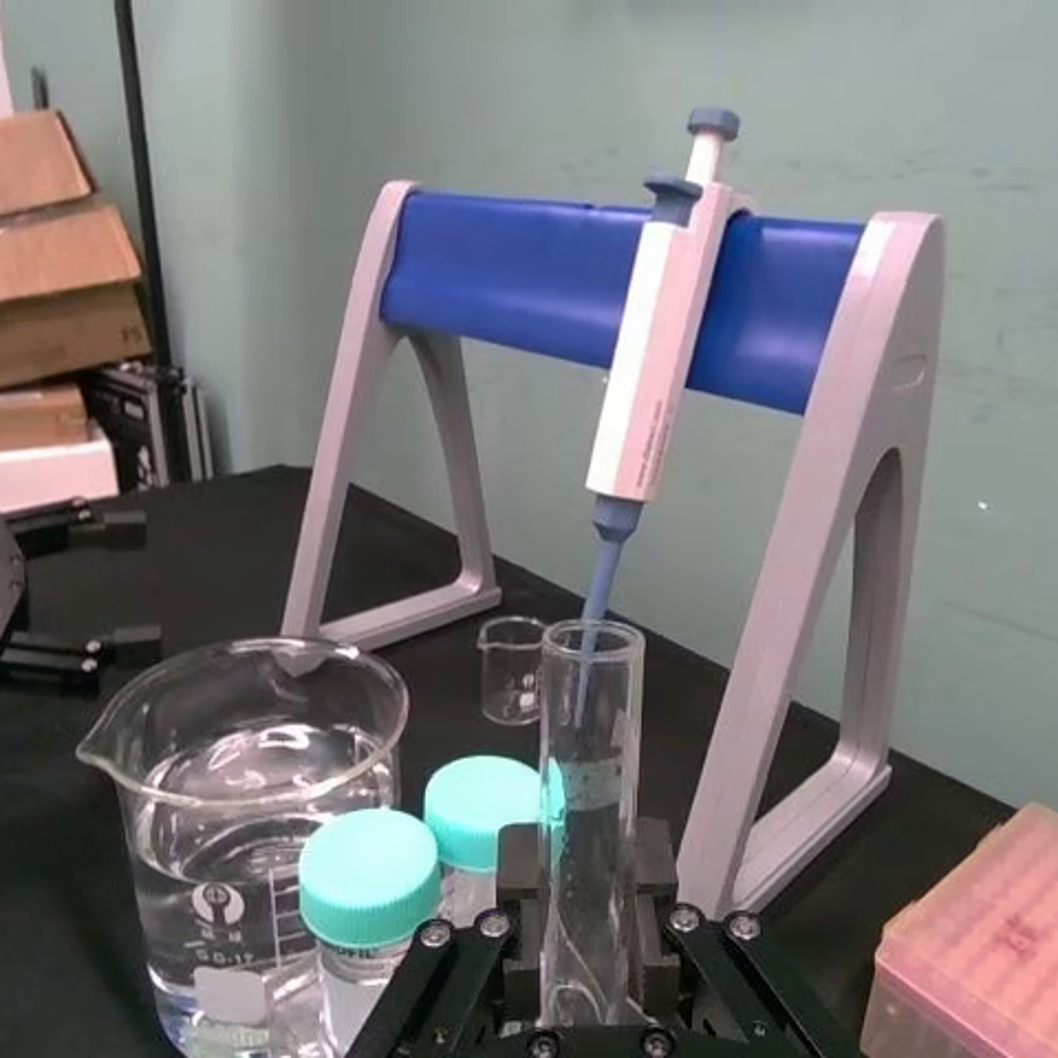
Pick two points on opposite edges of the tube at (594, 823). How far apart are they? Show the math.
Actual span ≈ 1.6 cm
Edge pixels: (543, 823), (633, 823)
Apparent span = 633 - 543 = 90 px
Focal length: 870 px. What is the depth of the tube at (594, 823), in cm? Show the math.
Depth = focal length · actual span / apparent span = 870 · 1.6 / 90 = 15.5 cm
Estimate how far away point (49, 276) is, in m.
1.602
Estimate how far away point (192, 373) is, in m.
1.759
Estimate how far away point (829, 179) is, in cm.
70.2
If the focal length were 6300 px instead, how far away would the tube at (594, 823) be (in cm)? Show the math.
Depth = focal length · actual span / apparent span = 6300 · 1.6 / 90 = 112.0 cm
